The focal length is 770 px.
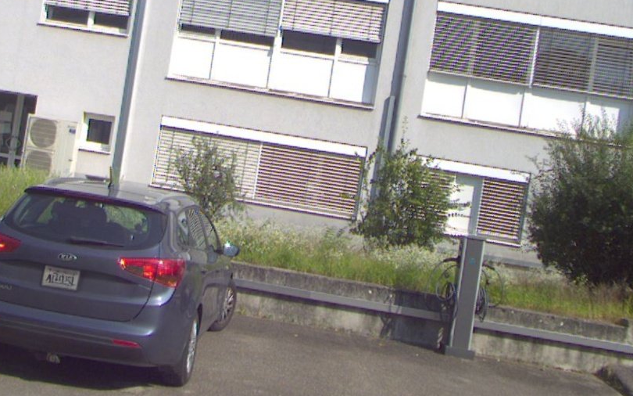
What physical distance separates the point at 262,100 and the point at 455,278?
645cm

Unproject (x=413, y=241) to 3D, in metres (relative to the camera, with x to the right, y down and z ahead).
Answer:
(1.63, 0.71, 13.56)

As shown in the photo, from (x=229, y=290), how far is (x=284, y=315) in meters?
1.75

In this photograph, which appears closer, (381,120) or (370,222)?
(370,222)

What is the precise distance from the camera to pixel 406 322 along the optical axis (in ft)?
34.2

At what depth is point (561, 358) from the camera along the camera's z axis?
1048cm

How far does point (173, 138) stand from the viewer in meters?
15.8

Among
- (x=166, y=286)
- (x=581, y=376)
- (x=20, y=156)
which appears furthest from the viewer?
(x=20, y=156)

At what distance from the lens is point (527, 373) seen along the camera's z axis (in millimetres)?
9624

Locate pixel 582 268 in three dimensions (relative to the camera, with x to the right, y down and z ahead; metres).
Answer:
(3.96, 1.01, 12.20)

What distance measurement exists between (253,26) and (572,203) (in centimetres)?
735

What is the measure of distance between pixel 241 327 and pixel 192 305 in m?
3.39

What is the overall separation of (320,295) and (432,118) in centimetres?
672

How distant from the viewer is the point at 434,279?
10.8 meters

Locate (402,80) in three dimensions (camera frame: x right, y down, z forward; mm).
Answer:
(1685, -2299, 15877)

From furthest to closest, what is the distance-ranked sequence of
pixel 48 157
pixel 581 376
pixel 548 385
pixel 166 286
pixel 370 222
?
pixel 48 157
pixel 370 222
pixel 581 376
pixel 548 385
pixel 166 286

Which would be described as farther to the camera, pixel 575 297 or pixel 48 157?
pixel 48 157

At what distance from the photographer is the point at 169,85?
51.7 ft

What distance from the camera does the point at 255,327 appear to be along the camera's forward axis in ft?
30.7

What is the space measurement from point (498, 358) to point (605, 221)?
9.03 ft

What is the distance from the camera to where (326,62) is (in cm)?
1603

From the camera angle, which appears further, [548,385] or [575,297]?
[575,297]

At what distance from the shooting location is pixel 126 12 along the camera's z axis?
51.7 ft
